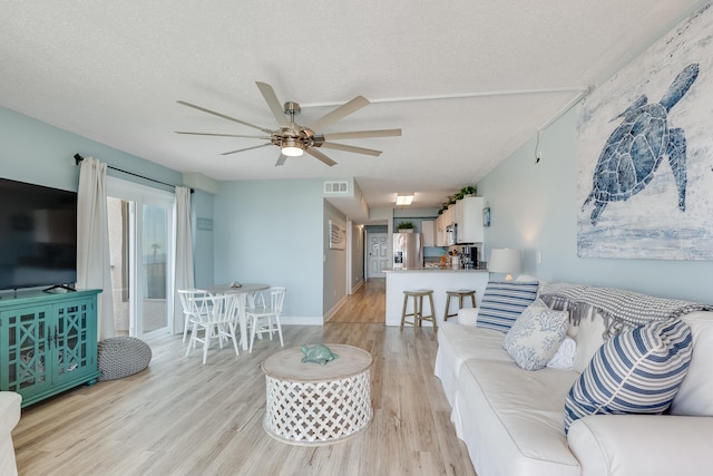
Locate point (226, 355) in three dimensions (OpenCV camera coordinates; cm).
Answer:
(-155, 139, 398)

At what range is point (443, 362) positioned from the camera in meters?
2.89

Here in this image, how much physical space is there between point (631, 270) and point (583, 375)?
116cm

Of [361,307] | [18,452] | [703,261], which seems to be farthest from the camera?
[361,307]

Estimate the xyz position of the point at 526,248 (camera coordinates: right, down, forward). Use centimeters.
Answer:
(188, 11, 371)

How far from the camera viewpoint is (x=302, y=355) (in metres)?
2.55

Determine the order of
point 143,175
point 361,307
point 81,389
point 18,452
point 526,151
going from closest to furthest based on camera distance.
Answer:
point 18,452 → point 81,389 → point 526,151 → point 143,175 → point 361,307

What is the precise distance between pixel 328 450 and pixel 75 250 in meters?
2.94

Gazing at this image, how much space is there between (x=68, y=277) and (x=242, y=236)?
2812 mm

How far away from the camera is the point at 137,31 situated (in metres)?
1.84

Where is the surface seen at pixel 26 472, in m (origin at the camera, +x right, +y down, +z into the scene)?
(-1.83, 1.30, 1.85)

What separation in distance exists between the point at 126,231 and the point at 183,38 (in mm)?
3287

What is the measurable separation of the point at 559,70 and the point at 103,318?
185 inches

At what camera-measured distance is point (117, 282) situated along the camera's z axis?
4.16 m

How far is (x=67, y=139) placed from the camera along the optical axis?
11.0 feet

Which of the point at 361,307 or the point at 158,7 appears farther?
the point at 361,307

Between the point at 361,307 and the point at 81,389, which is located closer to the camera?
the point at 81,389

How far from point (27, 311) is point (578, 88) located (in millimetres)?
4441

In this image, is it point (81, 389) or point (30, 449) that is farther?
point (81, 389)

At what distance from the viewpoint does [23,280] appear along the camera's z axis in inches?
106

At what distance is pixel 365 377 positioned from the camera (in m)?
2.36

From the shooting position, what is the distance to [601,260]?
2381mm

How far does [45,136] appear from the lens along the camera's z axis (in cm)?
313
